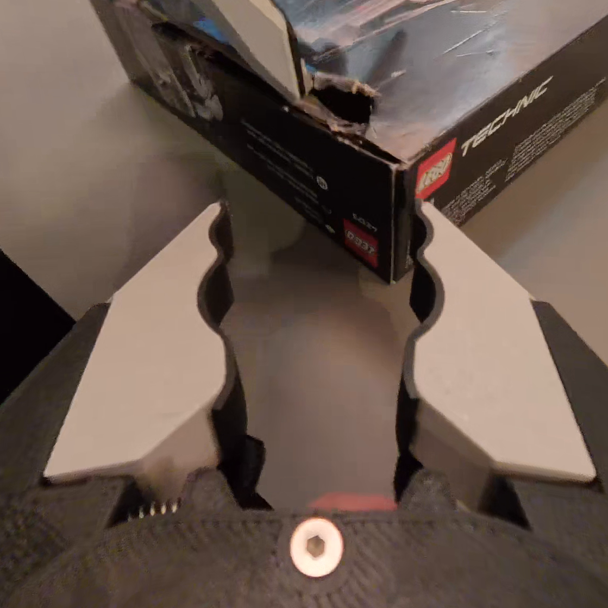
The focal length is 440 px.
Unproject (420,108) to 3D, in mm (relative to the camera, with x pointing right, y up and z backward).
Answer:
(42, 71, -147)

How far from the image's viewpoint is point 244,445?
0.537 feet

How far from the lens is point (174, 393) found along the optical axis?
7.5 centimetres

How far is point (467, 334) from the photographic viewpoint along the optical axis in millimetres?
83

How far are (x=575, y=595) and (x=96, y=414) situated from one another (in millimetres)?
66

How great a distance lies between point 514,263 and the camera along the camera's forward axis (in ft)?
0.62

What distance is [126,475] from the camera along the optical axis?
6.6 cm

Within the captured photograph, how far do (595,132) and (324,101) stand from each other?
0.547 feet

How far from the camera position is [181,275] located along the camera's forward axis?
98 millimetres

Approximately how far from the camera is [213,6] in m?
0.13

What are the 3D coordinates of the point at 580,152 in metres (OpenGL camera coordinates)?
(0.147, 0.081, -0.217)

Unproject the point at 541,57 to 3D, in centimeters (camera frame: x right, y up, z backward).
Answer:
(9.2, 9.5, -15.3)

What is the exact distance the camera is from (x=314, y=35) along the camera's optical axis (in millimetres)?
184

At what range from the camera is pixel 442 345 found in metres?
0.08
